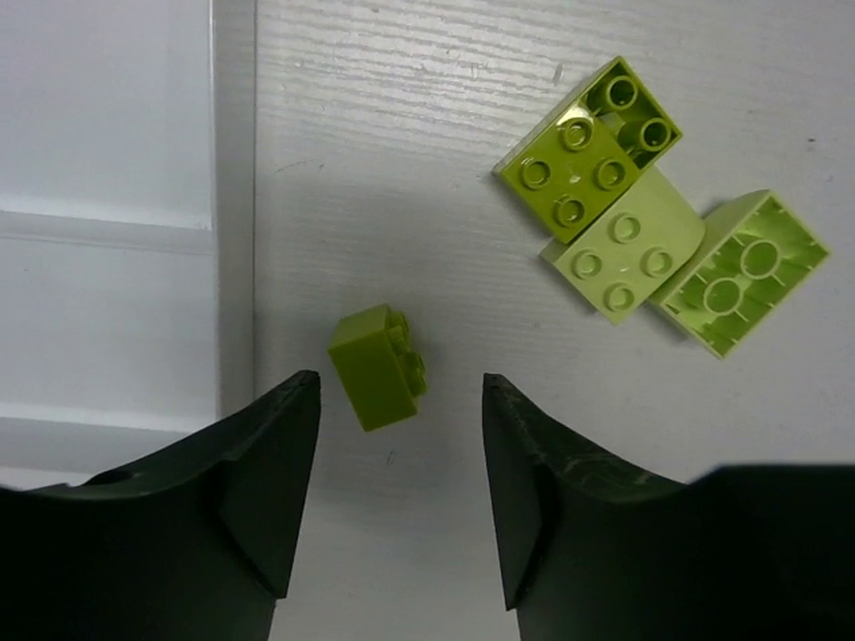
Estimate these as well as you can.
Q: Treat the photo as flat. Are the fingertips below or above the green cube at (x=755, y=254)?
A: below
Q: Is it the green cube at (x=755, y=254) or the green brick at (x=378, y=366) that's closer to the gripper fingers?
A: the green brick
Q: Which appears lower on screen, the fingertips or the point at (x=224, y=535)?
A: the point at (x=224, y=535)
